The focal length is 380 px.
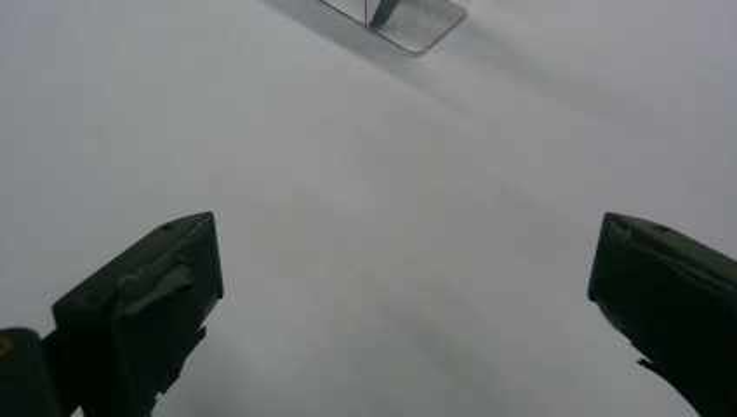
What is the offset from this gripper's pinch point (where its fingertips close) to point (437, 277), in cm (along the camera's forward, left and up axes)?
(6.1, -2.3, -2.5)

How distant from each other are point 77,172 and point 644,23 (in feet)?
1.17

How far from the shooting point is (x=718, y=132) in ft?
0.69

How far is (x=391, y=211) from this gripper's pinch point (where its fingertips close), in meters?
0.08

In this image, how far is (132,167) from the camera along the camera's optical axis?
0.20 meters

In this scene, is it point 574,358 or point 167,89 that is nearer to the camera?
point 574,358

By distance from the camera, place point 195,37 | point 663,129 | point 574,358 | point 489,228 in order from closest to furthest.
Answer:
point 574,358
point 489,228
point 663,129
point 195,37

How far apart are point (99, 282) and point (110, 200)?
159mm

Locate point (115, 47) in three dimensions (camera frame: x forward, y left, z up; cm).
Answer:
(24.2, 16.3, 10.3)

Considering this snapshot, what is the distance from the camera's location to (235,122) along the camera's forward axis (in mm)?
214

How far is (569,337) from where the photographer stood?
6.36 inches

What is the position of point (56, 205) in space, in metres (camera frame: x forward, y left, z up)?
(0.191, 0.159, 0.001)

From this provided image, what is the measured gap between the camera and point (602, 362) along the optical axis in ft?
0.52

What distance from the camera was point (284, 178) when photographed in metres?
0.20

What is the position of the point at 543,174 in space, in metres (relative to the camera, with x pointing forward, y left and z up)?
(0.198, -0.092, 0.018)

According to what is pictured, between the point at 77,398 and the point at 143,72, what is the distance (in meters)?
0.23

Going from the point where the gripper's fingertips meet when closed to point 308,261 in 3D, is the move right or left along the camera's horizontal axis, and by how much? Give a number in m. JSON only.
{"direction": "left", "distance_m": 0.037}

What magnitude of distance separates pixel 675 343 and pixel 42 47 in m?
0.34

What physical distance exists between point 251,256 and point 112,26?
7.80 inches

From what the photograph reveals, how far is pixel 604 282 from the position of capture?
8.2cm

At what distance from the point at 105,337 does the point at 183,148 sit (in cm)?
17.0

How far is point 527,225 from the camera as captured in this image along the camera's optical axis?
185mm

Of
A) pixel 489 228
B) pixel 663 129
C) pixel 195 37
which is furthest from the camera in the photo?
pixel 195 37

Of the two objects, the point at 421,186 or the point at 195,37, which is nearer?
the point at 421,186

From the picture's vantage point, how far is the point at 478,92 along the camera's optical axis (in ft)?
0.73

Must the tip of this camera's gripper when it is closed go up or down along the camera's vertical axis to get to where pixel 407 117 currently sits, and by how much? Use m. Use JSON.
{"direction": "up", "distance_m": 0.058}

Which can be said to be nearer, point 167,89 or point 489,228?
point 489,228
